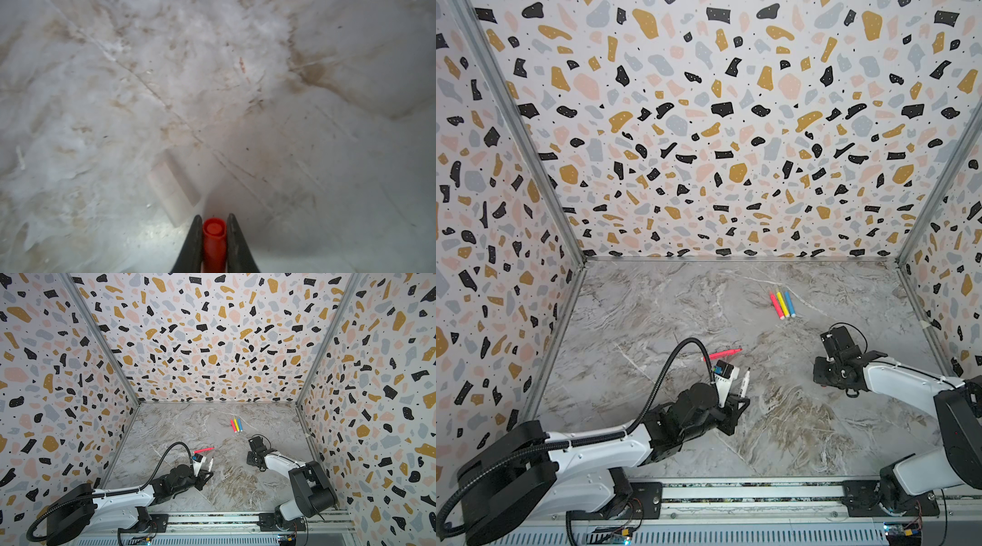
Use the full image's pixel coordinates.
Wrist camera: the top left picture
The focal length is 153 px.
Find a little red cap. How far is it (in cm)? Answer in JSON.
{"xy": [213, 241], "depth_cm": 7.1}
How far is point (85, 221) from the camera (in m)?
0.113
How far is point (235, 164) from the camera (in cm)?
9.8
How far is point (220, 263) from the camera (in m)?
0.060
